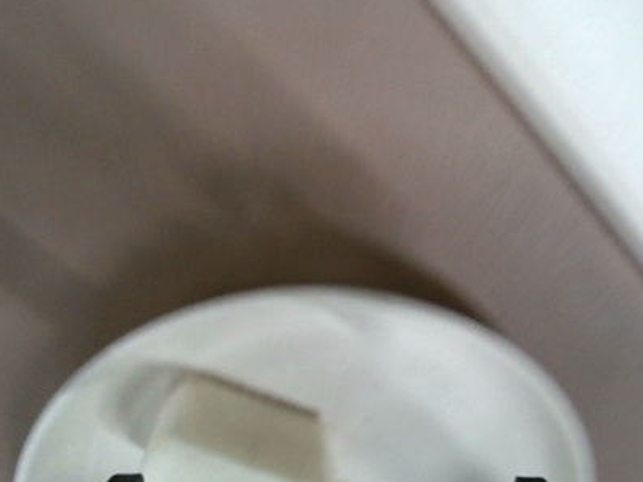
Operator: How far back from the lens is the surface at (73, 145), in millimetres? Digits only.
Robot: 182
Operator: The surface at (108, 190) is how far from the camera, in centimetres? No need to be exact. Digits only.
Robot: 19
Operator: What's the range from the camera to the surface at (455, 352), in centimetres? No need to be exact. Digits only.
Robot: 20
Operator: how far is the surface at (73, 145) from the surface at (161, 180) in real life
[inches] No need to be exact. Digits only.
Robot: 1
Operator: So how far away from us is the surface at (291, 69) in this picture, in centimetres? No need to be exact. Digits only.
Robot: 17
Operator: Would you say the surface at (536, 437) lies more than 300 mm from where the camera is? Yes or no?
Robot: No
